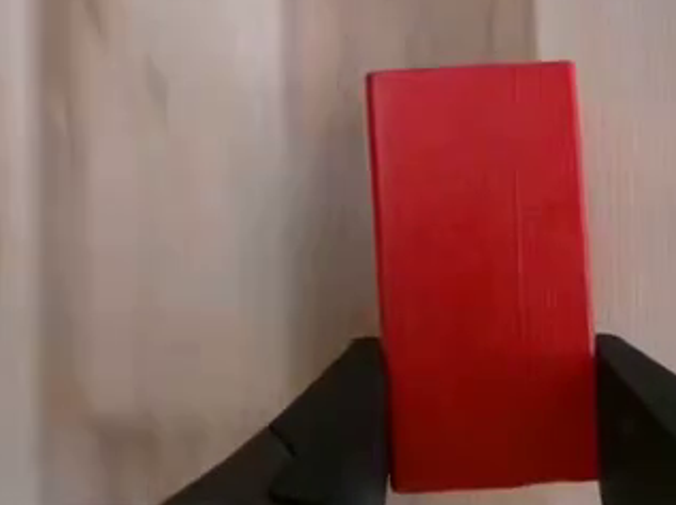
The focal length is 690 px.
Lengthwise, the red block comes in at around 5.9 cm.
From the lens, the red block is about 9.5 cm away.
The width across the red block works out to 2.8 cm.
